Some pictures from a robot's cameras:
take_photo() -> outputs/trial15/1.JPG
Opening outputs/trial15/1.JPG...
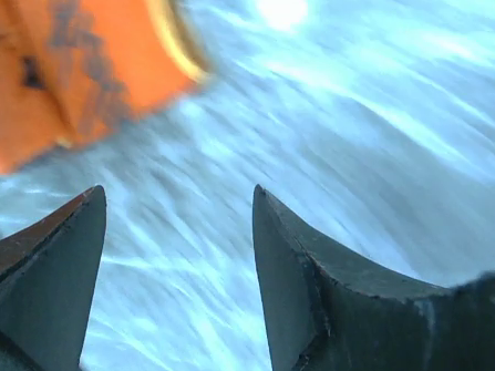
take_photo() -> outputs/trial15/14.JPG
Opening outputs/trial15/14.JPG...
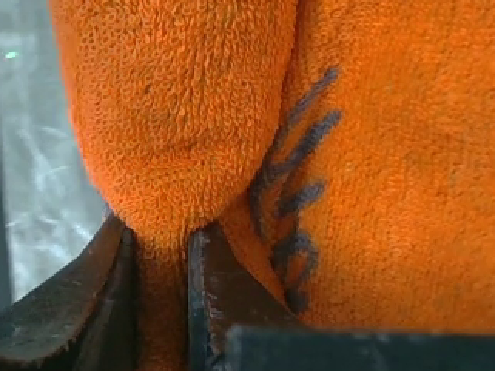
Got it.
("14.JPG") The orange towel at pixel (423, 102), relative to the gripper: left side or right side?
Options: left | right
right
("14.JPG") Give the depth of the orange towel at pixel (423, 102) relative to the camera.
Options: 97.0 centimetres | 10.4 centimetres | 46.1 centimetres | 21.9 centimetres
10.4 centimetres
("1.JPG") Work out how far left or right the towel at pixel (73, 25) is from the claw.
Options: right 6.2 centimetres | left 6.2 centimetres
left 6.2 centimetres
